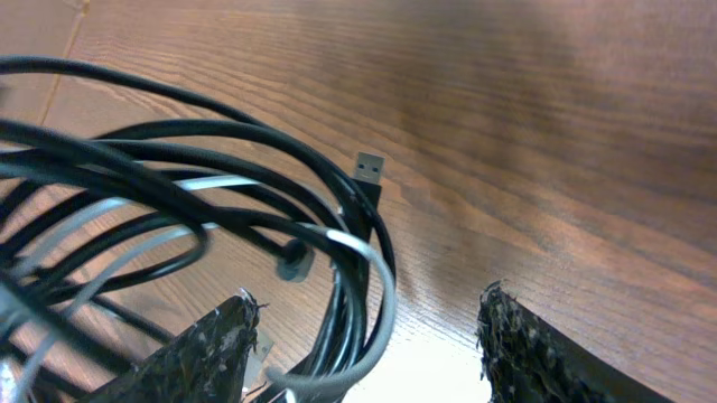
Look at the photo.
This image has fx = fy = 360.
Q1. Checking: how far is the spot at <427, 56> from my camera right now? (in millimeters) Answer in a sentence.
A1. The camera sees the spot at <427, 56> at a depth of 271 millimetres.

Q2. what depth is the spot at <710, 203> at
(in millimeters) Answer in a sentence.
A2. Judging by eye, the spot at <710, 203> is 173 millimetres from the camera.

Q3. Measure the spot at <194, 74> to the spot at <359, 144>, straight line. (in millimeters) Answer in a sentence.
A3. The spot at <359, 144> lies at a distance from the spot at <194, 74> of about 269 millimetres.

